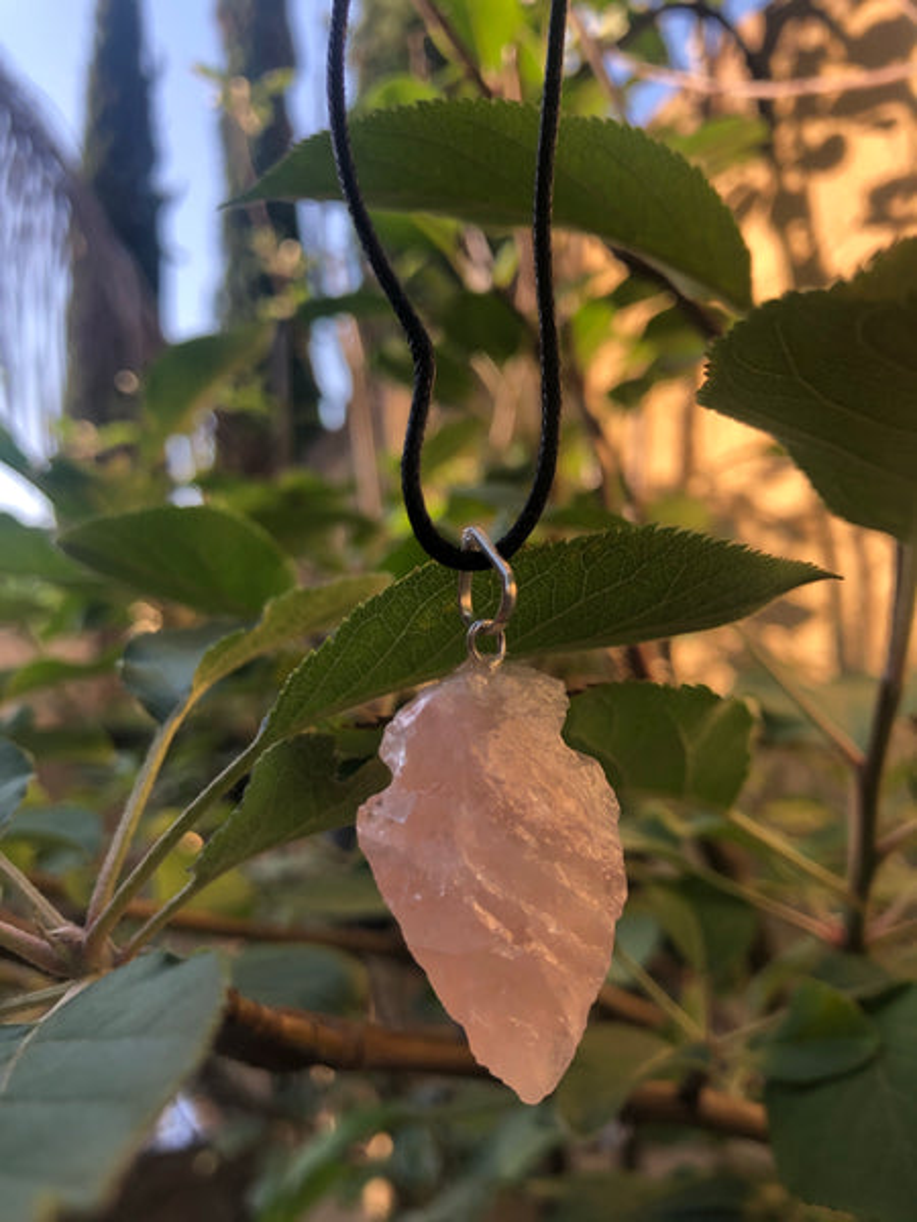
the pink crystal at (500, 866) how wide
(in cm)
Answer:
2.1 centimetres
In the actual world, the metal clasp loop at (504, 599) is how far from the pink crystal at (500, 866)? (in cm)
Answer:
2.3 centimetres
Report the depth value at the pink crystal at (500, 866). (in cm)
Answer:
11.4 centimetres
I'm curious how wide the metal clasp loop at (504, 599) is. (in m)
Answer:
0.005 metres
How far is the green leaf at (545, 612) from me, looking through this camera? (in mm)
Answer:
121 millimetres
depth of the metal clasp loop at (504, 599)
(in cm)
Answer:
11.6 centimetres
